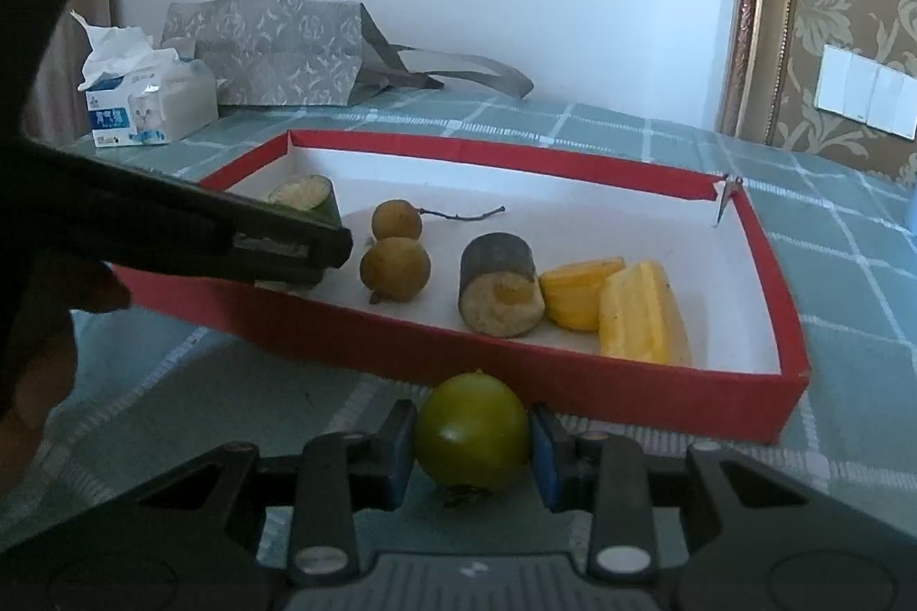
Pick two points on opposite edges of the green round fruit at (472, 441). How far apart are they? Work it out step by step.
Physical size ~ 3.0 cm
Edges: (472, 372), (472, 489)
Apparent size = 489 - 372 = 117 px
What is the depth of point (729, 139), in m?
0.536
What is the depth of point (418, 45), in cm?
76.0
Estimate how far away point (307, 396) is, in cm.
18.7
